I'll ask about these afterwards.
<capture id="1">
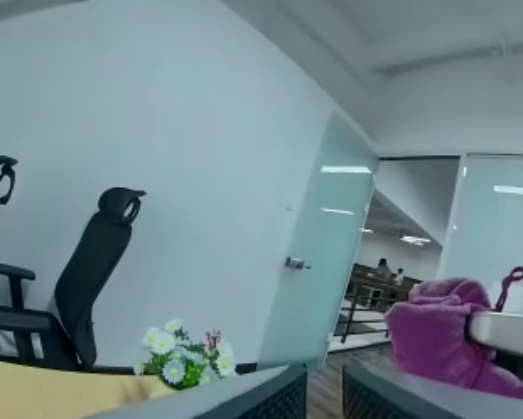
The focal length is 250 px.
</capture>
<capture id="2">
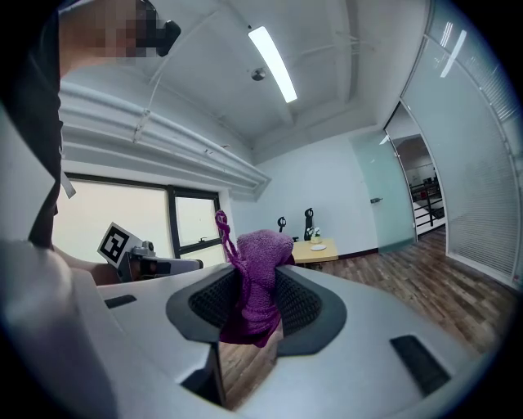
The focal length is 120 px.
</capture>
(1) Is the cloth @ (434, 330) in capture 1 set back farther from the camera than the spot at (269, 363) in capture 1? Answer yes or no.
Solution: No.
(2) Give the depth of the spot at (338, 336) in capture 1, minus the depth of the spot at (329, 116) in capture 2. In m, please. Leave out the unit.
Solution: 0.68
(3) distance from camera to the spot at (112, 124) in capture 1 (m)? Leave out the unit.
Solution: 1.34
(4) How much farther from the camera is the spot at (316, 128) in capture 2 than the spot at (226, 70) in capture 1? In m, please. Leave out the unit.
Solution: 0.76
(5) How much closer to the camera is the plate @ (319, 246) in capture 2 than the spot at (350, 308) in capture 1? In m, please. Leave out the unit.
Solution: 1.80
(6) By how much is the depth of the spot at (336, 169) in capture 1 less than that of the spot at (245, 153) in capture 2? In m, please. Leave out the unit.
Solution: 0.75
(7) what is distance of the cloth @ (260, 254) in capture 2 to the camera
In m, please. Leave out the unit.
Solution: 0.10
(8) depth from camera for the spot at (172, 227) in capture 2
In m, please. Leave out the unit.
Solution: 1.42
